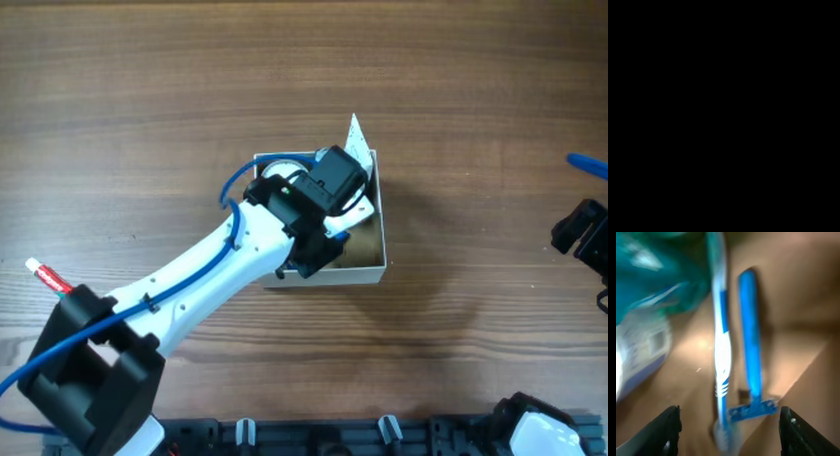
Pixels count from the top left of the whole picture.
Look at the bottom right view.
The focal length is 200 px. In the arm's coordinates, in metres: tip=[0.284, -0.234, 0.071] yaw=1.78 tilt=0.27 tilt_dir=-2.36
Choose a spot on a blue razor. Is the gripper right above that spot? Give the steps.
Blue razor: pixel (749, 363)
Going straight down, the gripper lands at: (743, 364)
Offset right in the image ≈ 0.006 m
Offset up in the image ≈ 0.002 m
Image right, in the arm's axes = (cos(yaw), sin(yaw)) = (cos(1.78), sin(1.78)) = (-0.208, 0.978)
Image up, in the arm's axes = (-sin(yaw), cos(yaw)) = (-0.978, -0.208)
Move = offset right * image right + offset up * image up = 0.006 * (-0.208, 0.978) + 0.002 * (-0.978, -0.208) = (-0.003, 0.005) m
Target = tip + move = (0.284, -0.234) + (-0.003, 0.005) = (0.281, -0.229) m
Distance to move = sqrt((-0.003)^2 + 0.005^2) = 0.006 m
Lined up (within 0.02 m)? 0.006 < 0.02, so yes
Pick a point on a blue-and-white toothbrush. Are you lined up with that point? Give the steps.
Blue-and-white toothbrush: pixel (721, 350)
Going straight down, the gripper lands at: (743, 364)
Offset right in the image ≈ -0.018 m
Offset up in the image ≈ 0.012 m
Image right, in the arm's axes = (cos(yaw), sin(yaw)) = (cos(1.78), sin(1.78)) = (-0.208, 0.978)
Image up, in the arm's axes = (-sin(yaw), cos(yaw)) = (-0.978, -0.208)
Move = offset right * image right + offset up * image up = -0.018 * (-0.208, 0.978) + 0.012 * (-0.978, -0.208) = (-0.008, -0.020) m
Target = tip + move = (0.284, -0.234) + (-0.008, -0.020) = (0.276, -0.254) m
Distance to move = sqrt((-0.008)^2 + (-0.020)^2) = 0.022 m
Lined up (within 0.02 m)? 0.022 >= 0.02, so no
